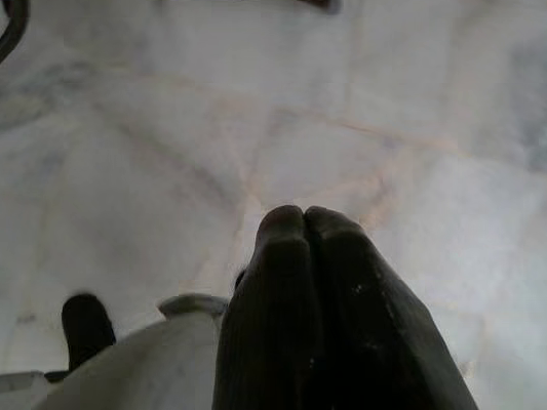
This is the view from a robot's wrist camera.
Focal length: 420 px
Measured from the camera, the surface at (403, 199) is six hundred thirty-four millimetres away.
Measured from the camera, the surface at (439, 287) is six hundred twenty-three millimetres away.
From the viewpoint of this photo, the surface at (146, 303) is six hundred forty-one millimetres away.
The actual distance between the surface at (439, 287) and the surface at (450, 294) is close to eighteen millimetres.
